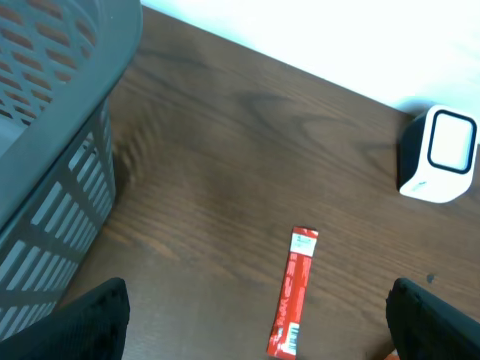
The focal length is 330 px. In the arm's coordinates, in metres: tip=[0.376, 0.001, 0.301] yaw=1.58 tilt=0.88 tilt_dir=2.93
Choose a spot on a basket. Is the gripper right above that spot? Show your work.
Basket: at (33, 55)
Where the gripper would land: (188, 311)
Error right in the image: about -0.144 m
Error up in the image: about 0.177 m
Image right, in the arm's axes = (cos(yaw), sin(yaw)) = (cos(1.58), sin(1.58)) = (-0.009, 1.000)
Image up, in the arm's axes = (-sin(yaw), cos(yaw)) = (-1.000, -0.009)
Move = error right * image right + error up * image up = -0.144 * (-0.009, 1.000) + 0.177 * (-1.000, -0.009) = (-0.176, -0.146) m
New position = tip + move = (0.376, 0.001) + (-0.176, -0.146) = (0.200, -0.145) m
Length of the move = sqrt((-0.176)^2 + (-0.146)^2) = 0.229 m
Lined up (within 0.02 m)? 0.229 >= 0.02, so no
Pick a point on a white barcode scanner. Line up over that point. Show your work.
White barcode scanner: at (438, 141)
Where the gripper would land: (188, 311)
Error right in the image: about 0.321 m
Error up in the image: about 0.222 m
Image right, in the arm's axes = (cos(yaw), sin(yaw)) = (cos(1.58), sin(1.58)) = (-0.009, 1.000)
Image up, in the arm's axes = (-sin(yaw), cos(yaw)) = (-1.000, -0.009)
Move = error right * image right + error up * image up = 0.321 * (-0.009, 1.000) + 0.222 * (-1.000, -0.009) = (-0.225, 0.319) m
New position = tip + move = (0.376, 0.001) + (-0.225, 0.319) = (0.151, 0.320) m
Length of the move = sqrt((-0.225)^2 + 0.319^2) = 0.390 m
Lined up to begin with (within 0.02 m)? 0.390 >= 0.02, so no
